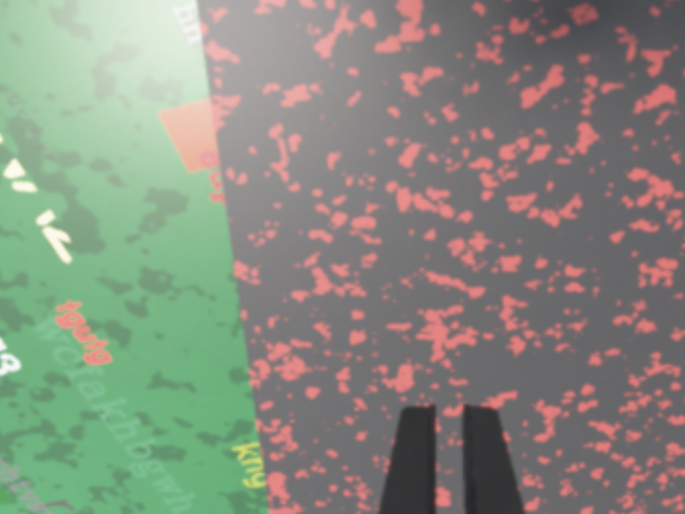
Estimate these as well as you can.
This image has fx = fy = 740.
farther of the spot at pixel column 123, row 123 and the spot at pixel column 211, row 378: spot at pixel column 211, row 378
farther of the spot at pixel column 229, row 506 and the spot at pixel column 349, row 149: spot at pixel column 229, row 506
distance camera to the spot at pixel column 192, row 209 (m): 0.162
